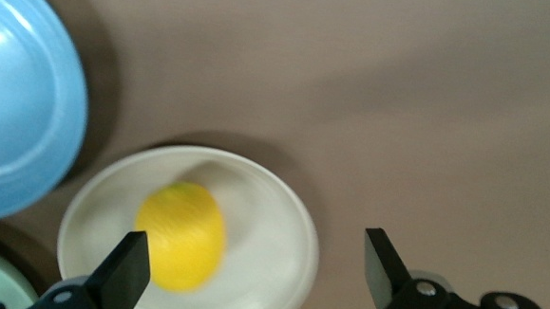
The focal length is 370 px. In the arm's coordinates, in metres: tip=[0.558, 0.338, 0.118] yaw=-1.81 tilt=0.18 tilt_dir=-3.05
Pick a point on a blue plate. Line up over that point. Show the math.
Blue plate: at (31, 103)
Spot straight below the gripper: (256, 133)
Error right in the image ≈ -0.156 m
Error up in the image ≈ 0.032 m
Image right, in the arm's axes = (cos(yaw), sin(yaw)) = (cos(-1.81), sin(-1.81)) = (-0.237, -0.972)
Image up, in the arm's axes = (-sin(yaw), cos(yaw)) = (0.972, -0.237)
Move = error right × image right + error up × image up = -0.156 × (-0.237, -0.972) + 0.032 × (0.972, -0.237) = (0.068, 0.144) m
Target = tip + move = (0.558, 0.338) + (0.068, 0.144) = (0.626, 0.482) m
Distance to move = √(0.068² + 0.144²) = 0.159 m
Lined up before moving (within 0.02 m)? 0.159 ≥ 0.02, so no
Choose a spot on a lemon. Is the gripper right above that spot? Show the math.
Lemon: at (180, 217)
Spot straight below the gripper: (256, 133)
Error right in the image ≈ -0.055 m
Error up in the image ≈ -0.042 m
Image right, in the arm's axes = (cos(yaw), sin(yaw)) = (cos(-1.81), sin(-1.81)) = (-0.237, -0.972)
Image up, in the arm's axes = (-sin(yaw), cos(yaw)) = (0.972, -0.237)
Move = error right × image right + error up × image up = -0.055 × (-0.237, -0.972) + (-0.042) × (0.972, -0.237) = (-0.028, 0.063) m
Target = tip + move = (0.558, 0.338) + (-0.028, 0.063) = (0.530, 0.401) m
Distance to move = √((-0.028)² + 0.063²) = 0.069 m
Lined up (within 0.02 m)? 0.069 ≥ 0.02, so no
